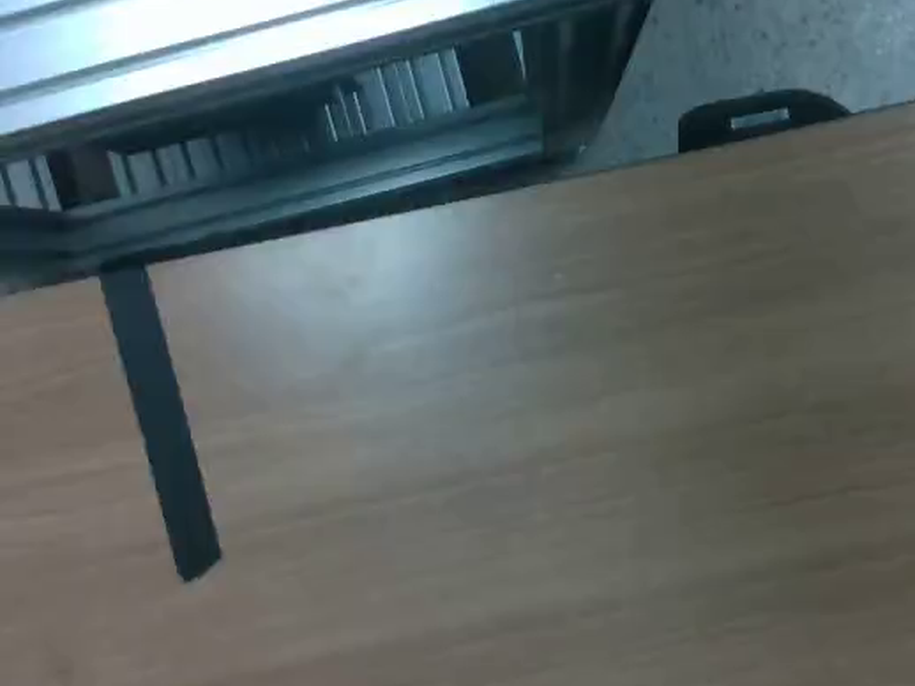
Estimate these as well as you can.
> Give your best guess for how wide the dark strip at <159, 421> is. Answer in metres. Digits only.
0.023
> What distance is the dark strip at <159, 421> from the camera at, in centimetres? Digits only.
53.9
